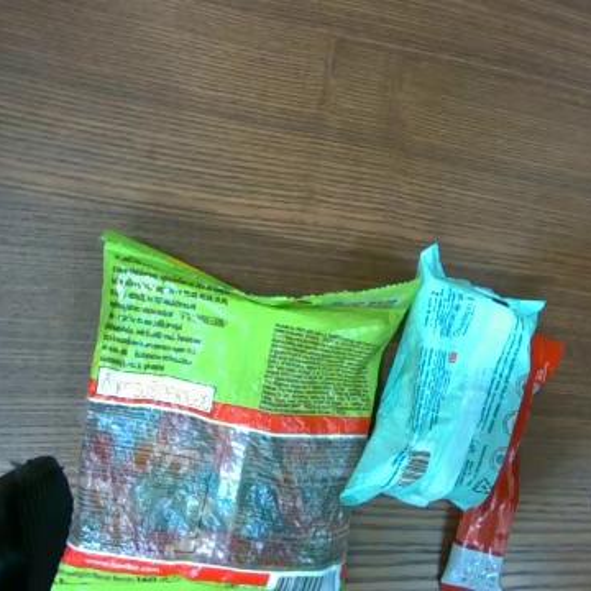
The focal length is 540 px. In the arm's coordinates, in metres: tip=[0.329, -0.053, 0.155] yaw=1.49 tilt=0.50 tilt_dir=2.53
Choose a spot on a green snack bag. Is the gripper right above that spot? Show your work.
Green snack bag: at (232, 384)
Going straight down, the gripper lands at: (250, 363)
Error right in the image ≈ -0.007 m
Error up in the image ≈ -0.009 m
Image right, in the arm's axes = (cos(yaw), sin(yaw)) = (cos(1.49), sin(1.49)) = (0.081, 0.997)
Image up, in the arm's axes = (-sin(yaw), cos(yaw)) = (-0.997, 0.081)
Move = error right * image right + error up * image up = -0.007 * (0.081, 0.997) + (-0.009) * (-0.997, 0.081) = (0.008, -0.008) m
Target = tip + move = (0.329, -0.053) + (0.008, -0.008) = (0.337, -0.061) m
Distance to move = sqrt(0.008^2 + (-0.008)^2) = 0.011 m
Lined up (within 0.02 m)? 0.011 < 0.02, so yes
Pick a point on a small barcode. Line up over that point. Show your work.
Small barcode: at (414, 468)
Going straight down, the gripper lands at: (250, 363)
Error right in the image ≈ 0.074 m
Error up in the image ≈ -0.050 m
Image right, in the arm's axes = (cos(yaw), sin(yaw)) = (cos(1.49), sin(1.49)) = (0.081, 0.997)
Image up, in the arm's axes = (-sin(yaw), cos(yaw)) = (-0.997, 0.081)
Move = error right * image right + error up * image up = 0.074 * (0.081, 0.997) + (-0.050) * (-0.997, 0.081) = (0.056, 0.070) m
Target = tip + move = (0.329, -0.053) + (0.056, 0.070) = (0.385, 0.017) m
Distance to move = sqrt(0.056^2 + 0.070^2) = 0.090 m
Lined up before moving (within 0.02 m)? 0.090 >= 0.02, so no
